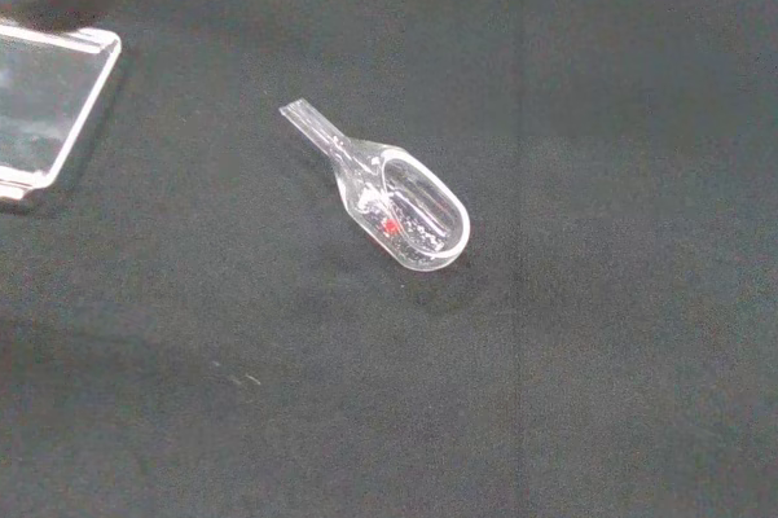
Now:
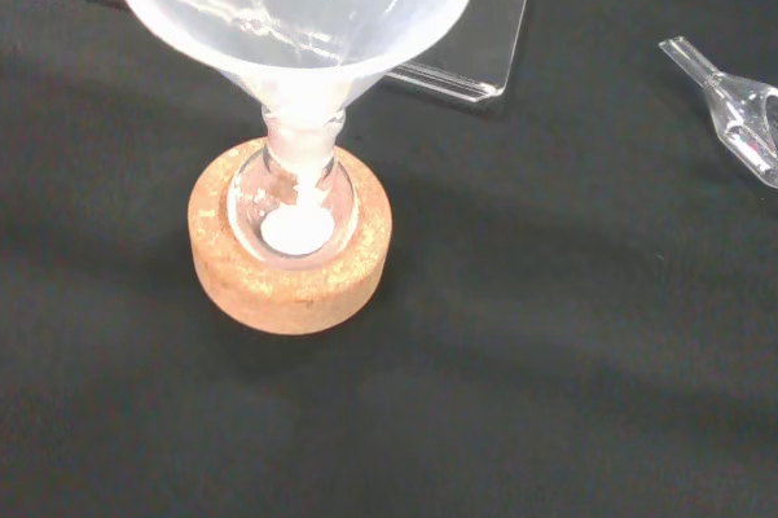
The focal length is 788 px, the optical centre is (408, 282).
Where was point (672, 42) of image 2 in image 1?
[293, 105]
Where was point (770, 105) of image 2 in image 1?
[400, 172]
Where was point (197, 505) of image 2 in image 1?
out of view
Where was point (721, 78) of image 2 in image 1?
[345, 142]
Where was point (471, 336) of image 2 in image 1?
out of view
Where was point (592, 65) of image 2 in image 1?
[195, 141]
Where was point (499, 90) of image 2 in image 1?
[46, 178]
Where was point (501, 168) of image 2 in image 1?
[33, 282]
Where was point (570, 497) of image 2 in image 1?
out of view
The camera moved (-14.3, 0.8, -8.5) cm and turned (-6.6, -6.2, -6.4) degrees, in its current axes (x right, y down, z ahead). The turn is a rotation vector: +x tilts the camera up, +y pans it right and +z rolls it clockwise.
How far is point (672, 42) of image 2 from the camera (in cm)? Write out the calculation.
Same point in image 1: (293, 105)
Lens distortion: small
With the camera's turn undone = (293, 105) rotated by (6.6, 6.2, 6.4) degrees = (403, 1)
Disparity in x = 403 - 672 = -269 px
Pixels from centre = 403 - 408 = -5 px
Depth = (focal length × move right - pixels from centre × move ahead) / disparity = (788 × (-14.3) - (-5) × (-8.5)) / (-269) = (-11268.4 - 42.5) / (-269) = -11310.9 / (-269) = 42.0 cm
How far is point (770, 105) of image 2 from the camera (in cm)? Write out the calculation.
Same point in image 1: (400, 172)
Lens distortion: small
With the camera's turn undone = (400, 172) rotated by (6.6, 6.2, 6.4) degrees = (504, 81)
Disparity in x = 504 - 770 = -266 px
Pixels from centre = 504 - 408 = 96 px
Depth = (focal length × move right - pixels from centre × move ahead) / disparity = (788 × (-14.3) - 96 × (-8.5)) / (-266) = (-11268.4 - (-816)) / (-266) = -10452.4 / (-266) = 39.3 cm
